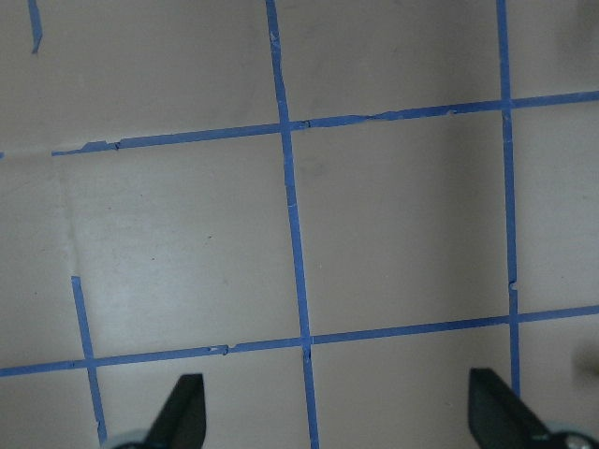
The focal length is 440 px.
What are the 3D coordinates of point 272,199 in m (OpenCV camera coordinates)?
(-0.031, -0.027, 0.474)

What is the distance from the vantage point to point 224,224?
1.563 feet

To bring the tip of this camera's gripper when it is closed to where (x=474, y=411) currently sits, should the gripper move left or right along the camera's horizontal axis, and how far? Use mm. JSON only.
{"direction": "right", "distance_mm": 44}

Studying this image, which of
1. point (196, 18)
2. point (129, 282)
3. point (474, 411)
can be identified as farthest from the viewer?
point (129, 282)

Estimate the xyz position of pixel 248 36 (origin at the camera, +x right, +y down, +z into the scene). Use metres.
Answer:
(-0.055, -0.195, 0.450)

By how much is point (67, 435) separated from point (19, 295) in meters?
0.176

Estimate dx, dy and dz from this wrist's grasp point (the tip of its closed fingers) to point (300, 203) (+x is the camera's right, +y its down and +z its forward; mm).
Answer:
(-12, -81, 314)

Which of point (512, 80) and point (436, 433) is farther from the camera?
point (436, 433)

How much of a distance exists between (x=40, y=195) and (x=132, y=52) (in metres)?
0.182

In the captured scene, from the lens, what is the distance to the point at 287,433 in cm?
51.2

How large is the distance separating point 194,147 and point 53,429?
0.370 metres

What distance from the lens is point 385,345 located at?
0.499 metres

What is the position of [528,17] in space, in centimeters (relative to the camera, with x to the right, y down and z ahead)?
(23.6, -21.6, 45.1)

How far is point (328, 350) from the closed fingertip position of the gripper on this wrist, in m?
0.350

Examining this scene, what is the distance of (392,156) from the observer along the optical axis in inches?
18.46

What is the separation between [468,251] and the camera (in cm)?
48.4

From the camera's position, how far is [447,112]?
0.463m

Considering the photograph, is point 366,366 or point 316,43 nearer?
point 316,43

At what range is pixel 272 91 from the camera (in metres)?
0.458

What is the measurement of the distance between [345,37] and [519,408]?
0.413 m

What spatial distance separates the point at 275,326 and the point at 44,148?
0.316 m

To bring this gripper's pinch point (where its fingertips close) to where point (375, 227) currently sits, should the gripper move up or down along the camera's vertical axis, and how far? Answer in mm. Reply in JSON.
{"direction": "up", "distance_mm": 54}

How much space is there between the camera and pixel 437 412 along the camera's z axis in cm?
51.1

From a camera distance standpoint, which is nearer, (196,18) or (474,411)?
(474,411)

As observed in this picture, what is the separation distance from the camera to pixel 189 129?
1.515 feet

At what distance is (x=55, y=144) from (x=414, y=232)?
0.398 metres

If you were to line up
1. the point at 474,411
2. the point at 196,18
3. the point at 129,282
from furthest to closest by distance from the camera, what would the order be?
the point at 129,282 > the point at 196,18 > the point at 474,411
